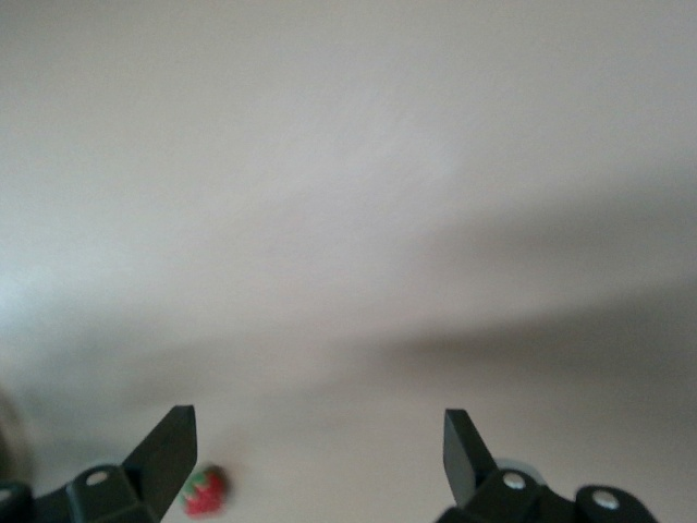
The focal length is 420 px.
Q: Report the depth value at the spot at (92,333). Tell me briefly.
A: The z-distance from the camera to the spot at (92,333) is 13.8 inches.
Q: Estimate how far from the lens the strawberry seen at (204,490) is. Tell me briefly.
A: The strawberry seen at (204,490) is at a depth of 12.9 inches.
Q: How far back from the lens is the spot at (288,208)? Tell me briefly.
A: The camera is separated from the spot at (288,208) by 11.1 inches.
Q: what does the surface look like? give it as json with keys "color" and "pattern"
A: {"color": "pale grey", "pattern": "plain"}
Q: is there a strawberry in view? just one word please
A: yes
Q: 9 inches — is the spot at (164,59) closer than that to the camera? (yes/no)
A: no
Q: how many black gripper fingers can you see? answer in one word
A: two
